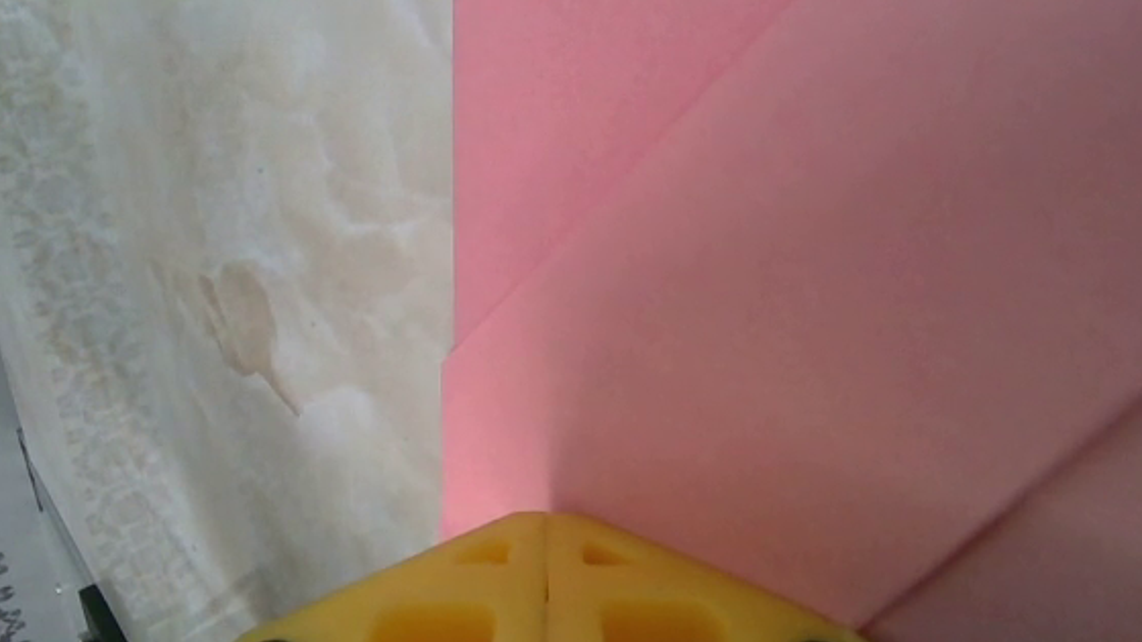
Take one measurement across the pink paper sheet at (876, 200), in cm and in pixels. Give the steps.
Actual span ≈ 3.4 cm
Endpoints: (737, 64), (1104, 423)
Span in the image = √((1104 - 737)² + (423 - 64)²) = 513 px
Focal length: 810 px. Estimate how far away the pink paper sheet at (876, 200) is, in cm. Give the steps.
Distance from the camera = focal length × actual span / span in the image = 810 × 3.4 / 513 = 5.4 cm
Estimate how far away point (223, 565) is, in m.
0.223
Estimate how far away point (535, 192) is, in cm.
8.3
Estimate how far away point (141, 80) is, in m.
0.170
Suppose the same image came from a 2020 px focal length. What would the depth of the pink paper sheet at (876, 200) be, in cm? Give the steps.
Distance from the camera = focal length × actual span / span in the image = 2020 × 3.4 / 513 = 13.4 cm
